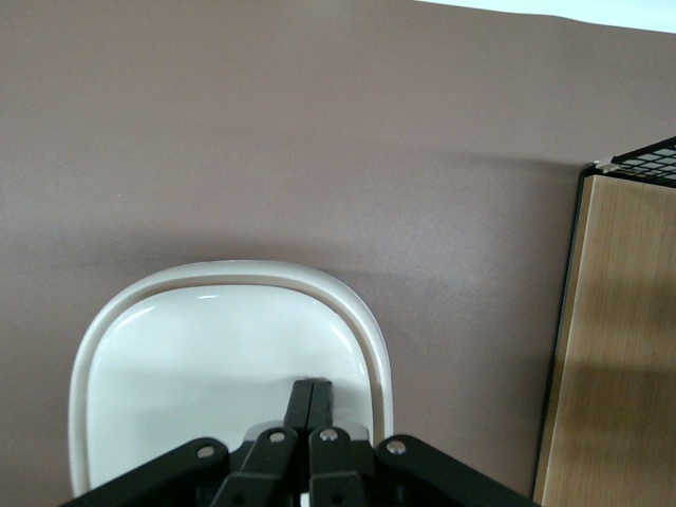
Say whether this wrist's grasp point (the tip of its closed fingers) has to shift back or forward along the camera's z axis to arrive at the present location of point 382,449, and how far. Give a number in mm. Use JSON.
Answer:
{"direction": "back", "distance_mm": 51}

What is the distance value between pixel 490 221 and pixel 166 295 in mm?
235

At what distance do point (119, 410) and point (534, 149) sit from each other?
308 mm

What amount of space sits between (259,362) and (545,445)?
0.801ft

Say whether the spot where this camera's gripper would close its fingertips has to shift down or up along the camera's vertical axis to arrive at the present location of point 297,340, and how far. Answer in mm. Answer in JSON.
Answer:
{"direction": "up", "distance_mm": 20}

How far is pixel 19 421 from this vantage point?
295 mm

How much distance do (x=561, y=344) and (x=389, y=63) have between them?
24.3cm

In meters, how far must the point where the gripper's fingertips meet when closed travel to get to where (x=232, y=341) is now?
0.038

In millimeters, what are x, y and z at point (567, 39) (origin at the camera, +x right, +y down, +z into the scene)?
(171, -164, 307)

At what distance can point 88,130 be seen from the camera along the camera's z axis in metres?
0.299

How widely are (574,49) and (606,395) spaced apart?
0.258 metres

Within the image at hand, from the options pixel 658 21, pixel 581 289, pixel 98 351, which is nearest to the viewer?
pixel 98 351

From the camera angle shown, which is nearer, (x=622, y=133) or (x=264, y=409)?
(x=264, y=409)

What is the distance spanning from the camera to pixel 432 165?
0.303 meters

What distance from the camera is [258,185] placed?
30.1 centimetres

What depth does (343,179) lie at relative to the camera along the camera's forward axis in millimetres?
302

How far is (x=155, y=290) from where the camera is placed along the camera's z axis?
16.1 cm

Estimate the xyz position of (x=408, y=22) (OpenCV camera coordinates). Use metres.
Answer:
(0.049, -0.175, 0.305)

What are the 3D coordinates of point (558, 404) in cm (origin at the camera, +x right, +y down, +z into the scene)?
(15.3, 10.6, 28.7)

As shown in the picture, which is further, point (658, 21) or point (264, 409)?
point (658, 21)

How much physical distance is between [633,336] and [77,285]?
0.404 meters

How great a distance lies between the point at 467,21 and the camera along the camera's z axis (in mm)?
305

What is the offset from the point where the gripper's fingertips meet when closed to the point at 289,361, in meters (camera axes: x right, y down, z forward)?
(-0.011, -0.012, 0.003)

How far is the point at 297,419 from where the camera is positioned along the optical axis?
12.2cm

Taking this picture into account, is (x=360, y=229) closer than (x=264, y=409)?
No

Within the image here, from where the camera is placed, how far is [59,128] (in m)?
0.299

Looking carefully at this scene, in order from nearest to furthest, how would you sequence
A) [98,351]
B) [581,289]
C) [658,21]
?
1. [98,351]
2. [581,289]
3. [658,21]
